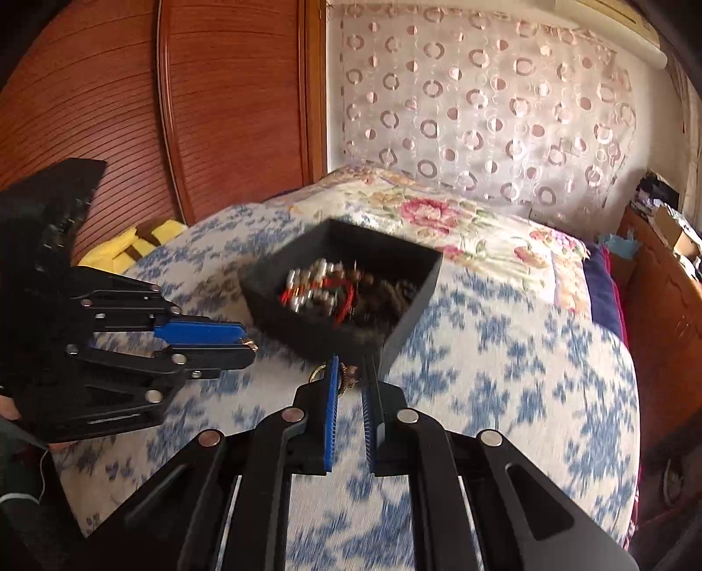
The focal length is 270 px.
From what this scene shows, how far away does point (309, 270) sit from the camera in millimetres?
259

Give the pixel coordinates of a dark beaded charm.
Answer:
(346, 378)

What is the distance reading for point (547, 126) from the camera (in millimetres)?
1157

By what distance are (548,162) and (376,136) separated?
1.330 metres

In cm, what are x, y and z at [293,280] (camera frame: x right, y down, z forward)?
(-5.3, -1.5, 24.9)

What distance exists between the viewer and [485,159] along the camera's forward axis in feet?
5.131

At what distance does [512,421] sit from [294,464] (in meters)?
0.179

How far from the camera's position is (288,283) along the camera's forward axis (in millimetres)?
244

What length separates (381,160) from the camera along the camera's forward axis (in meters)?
1.998

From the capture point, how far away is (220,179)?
89.0 cm

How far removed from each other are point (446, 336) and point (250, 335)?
0.583 ft

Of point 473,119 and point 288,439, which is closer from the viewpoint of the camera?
point 288,439

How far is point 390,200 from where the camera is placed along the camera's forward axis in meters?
1.160

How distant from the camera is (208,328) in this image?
0.486 ft

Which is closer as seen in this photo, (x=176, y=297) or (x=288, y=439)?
(x=288, y=439)

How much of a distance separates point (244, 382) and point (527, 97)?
2072 millimetres

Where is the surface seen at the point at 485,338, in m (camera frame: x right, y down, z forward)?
(0.127, 0.039, 0.227)
